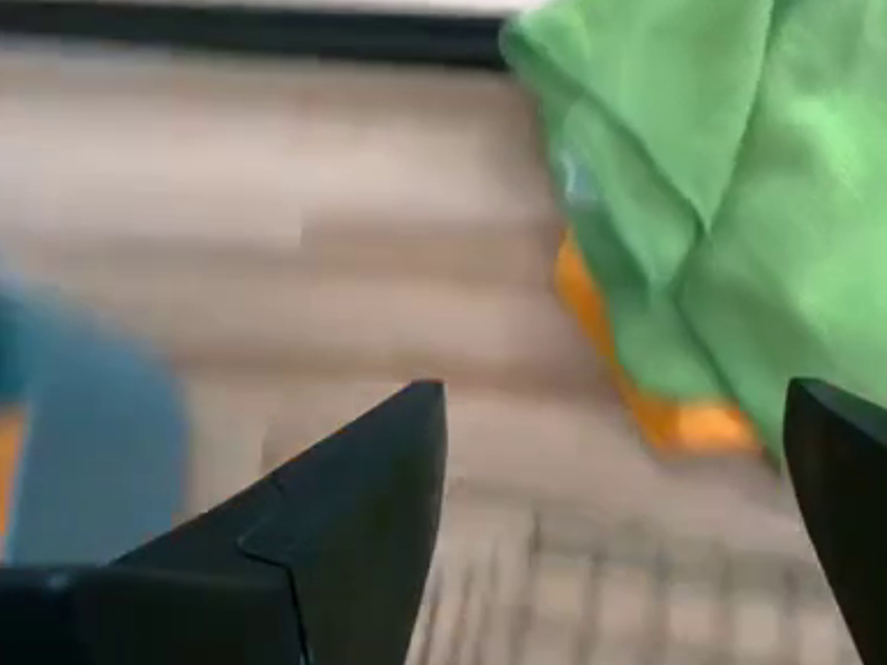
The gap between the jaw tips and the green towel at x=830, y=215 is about 7 inches.
